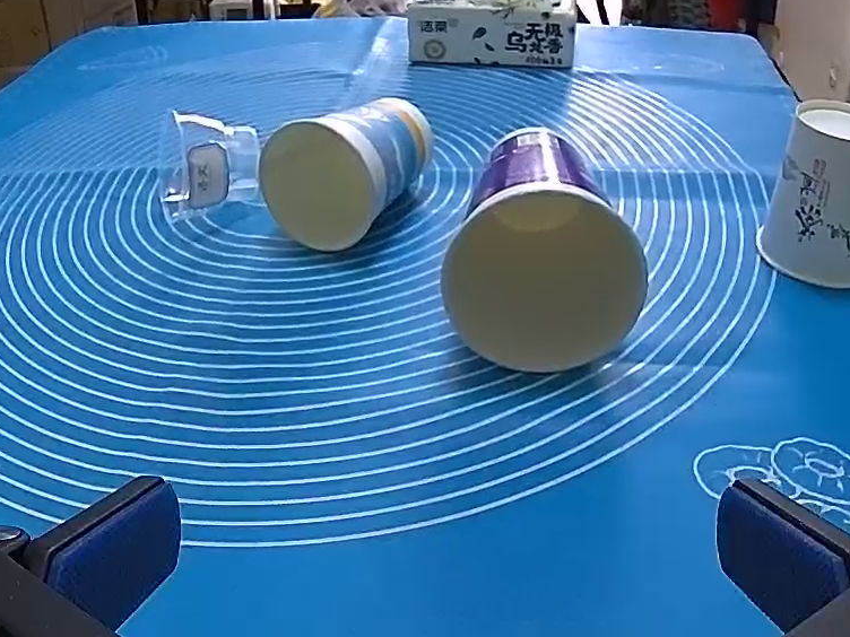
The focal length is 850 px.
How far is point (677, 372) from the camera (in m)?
0.35
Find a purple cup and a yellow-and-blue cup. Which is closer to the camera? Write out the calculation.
Purple cup: pixel (543, 247), depth ≈ 32.3 cm
Yellow-and-blue cup: pixel (339, 186), depth ≈ 40.8 cm
Comparison: 32.3 < 40.8
Closer to the camera: purple cup
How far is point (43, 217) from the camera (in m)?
0.47
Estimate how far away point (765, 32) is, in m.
2.03
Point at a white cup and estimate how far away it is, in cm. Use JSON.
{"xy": [824, 209], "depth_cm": 38.3}
